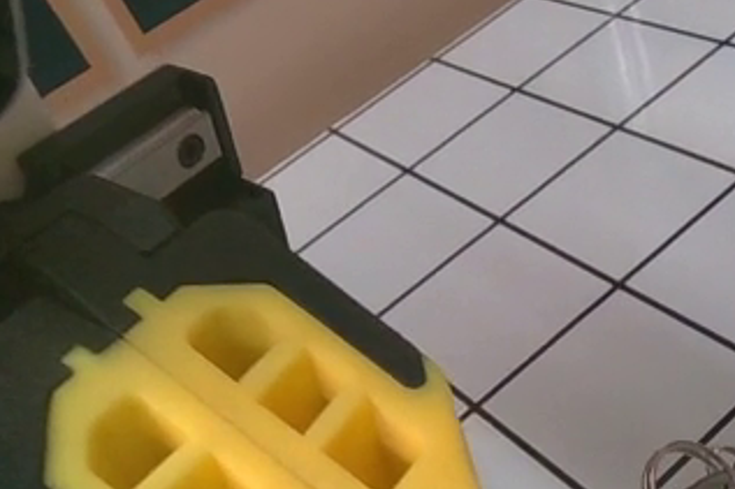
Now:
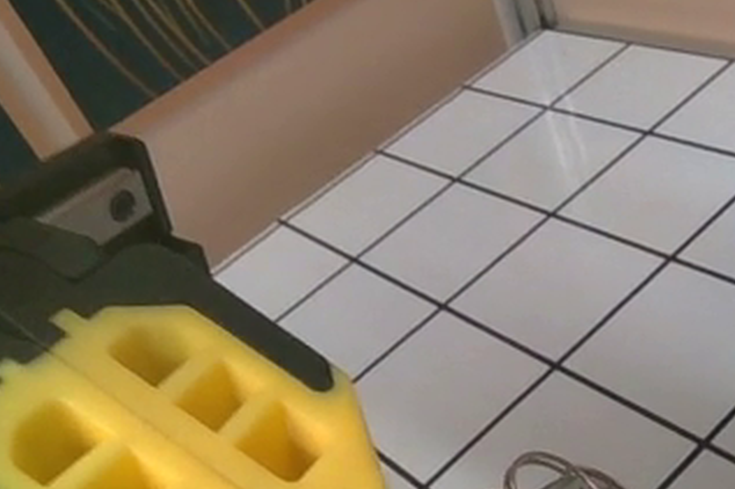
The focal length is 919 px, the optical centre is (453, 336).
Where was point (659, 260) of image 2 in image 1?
[733, 177]
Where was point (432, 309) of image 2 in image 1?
[488, 223]
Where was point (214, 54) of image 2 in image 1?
out of view
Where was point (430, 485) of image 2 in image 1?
[481, 404]
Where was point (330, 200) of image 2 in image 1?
[383, 108]
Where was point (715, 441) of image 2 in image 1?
out of view
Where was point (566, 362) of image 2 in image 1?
[630, 281]
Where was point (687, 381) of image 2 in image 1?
out of view
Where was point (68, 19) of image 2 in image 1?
out of view
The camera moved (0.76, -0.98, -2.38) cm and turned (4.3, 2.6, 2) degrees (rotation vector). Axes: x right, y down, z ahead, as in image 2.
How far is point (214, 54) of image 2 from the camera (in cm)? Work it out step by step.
Match in image 1: out of view, so can't triangulate
Estimated depth: about 69.8 cm
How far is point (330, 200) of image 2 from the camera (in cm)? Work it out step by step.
Match in image 1: (383, 108)
Lens distortion: small
With the camera's turn undone = (383, 108) rotated by (-4.3, -2.6, -2) degrees = (336, 182)
Parallax in y = 182 - 200 = -18 px
Pixels from centre = 182 - 336 = -154 px
Depth = (focal length * move down - pixels from centre * move ahead) / parallax = (919 * (-0.98) - (-154) * (-2.38)) / (-18) = (-900.62 - 366.52) / (-18) = -1267.14 / (-18) = 70.4 cm
